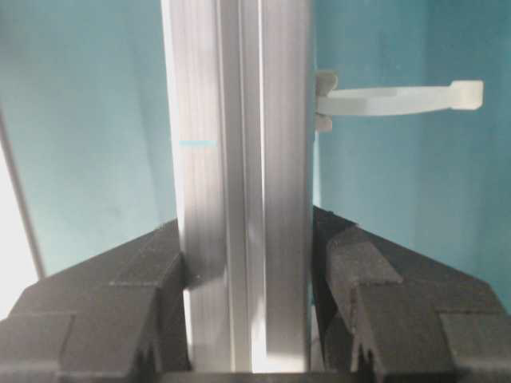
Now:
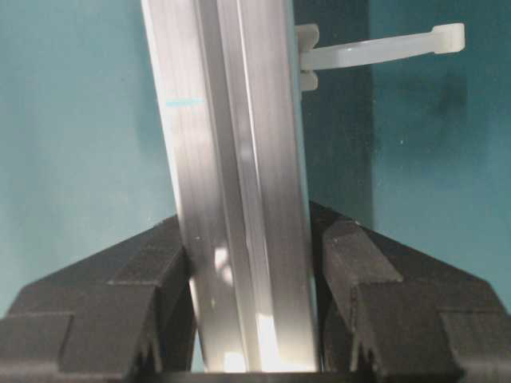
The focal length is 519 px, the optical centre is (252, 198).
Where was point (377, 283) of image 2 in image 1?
on the gripper
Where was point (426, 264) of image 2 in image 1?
on the gripper
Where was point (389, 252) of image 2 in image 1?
on the gripper
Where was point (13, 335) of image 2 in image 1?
on the gripper
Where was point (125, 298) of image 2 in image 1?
on the gripper
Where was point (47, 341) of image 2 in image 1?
on the gripper
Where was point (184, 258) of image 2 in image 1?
on the gripper
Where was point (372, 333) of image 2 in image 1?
on the gripper
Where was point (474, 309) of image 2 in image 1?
on the gripper
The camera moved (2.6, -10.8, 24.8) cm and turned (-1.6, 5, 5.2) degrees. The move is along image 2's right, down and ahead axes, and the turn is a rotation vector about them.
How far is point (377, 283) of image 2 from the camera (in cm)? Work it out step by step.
Same point in image 1: it moves with the camera, so can't triangulate
Estimated depth ≈ 9.1 cm
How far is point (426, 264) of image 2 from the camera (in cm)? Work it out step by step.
Same point in image 1: it moves with the camera, so can't triangulate
Estimated depth ≈ 9.9 cm
